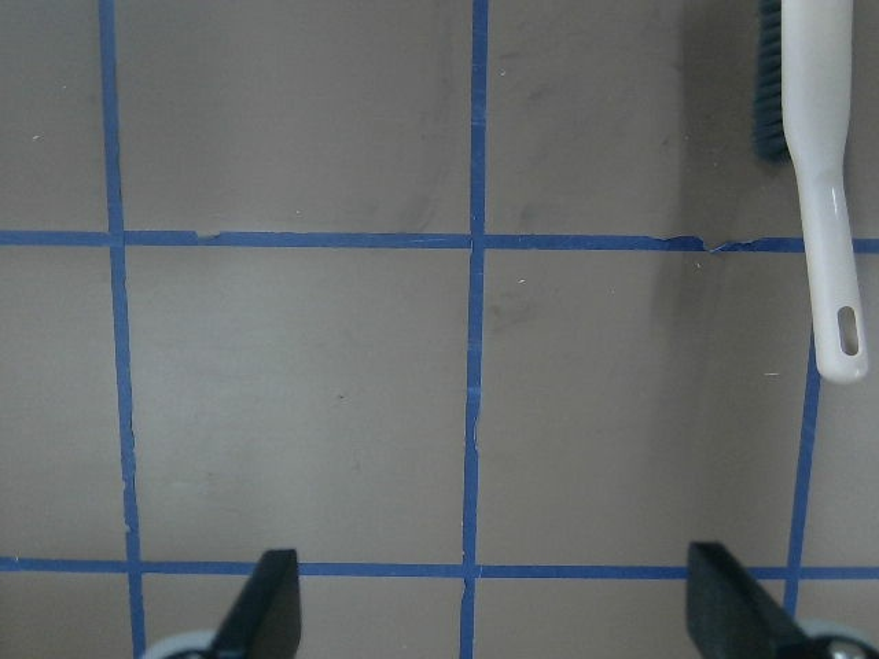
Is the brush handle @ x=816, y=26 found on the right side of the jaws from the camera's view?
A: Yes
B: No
A
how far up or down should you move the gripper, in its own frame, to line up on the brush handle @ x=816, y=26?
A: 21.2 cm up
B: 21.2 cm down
A
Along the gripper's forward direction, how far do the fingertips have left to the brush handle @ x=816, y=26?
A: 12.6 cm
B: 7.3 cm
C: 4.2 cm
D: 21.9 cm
D
